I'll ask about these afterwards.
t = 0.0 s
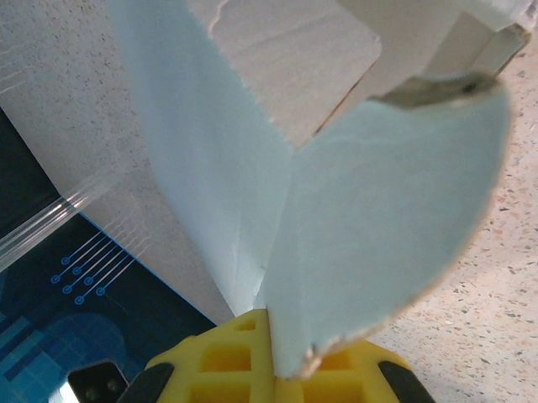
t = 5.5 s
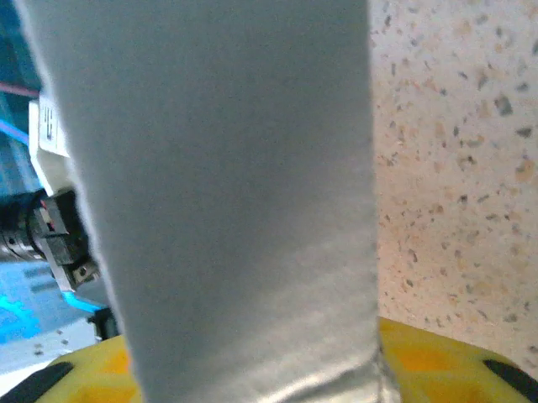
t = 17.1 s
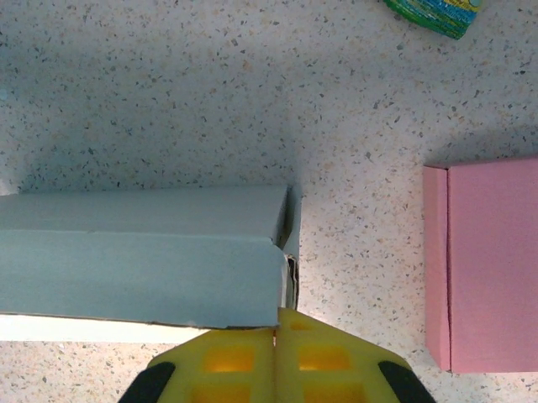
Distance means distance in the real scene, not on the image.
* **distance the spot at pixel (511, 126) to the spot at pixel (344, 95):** 11 cm
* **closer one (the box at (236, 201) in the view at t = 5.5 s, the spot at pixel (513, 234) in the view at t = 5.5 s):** The box at (236, 201) in the view at t = 5.5 s
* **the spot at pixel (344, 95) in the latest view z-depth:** 21 cm
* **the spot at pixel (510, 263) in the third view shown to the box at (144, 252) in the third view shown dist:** 20 cm
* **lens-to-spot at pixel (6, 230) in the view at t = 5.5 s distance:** 24 cm
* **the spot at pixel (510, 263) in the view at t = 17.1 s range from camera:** 19 cm
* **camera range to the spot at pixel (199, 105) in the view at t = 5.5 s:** 4 cm
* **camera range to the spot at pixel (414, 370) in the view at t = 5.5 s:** 6 cm
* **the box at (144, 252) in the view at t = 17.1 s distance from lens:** 9 cm
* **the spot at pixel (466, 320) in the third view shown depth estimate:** 20 cm
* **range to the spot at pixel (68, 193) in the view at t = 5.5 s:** 21 cm
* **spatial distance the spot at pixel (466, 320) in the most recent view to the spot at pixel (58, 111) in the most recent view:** 30 cm
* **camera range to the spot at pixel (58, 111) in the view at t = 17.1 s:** 23 cm
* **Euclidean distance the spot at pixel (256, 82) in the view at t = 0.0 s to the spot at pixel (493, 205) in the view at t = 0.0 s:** 11 cm
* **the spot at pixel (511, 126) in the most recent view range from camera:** 20 cm
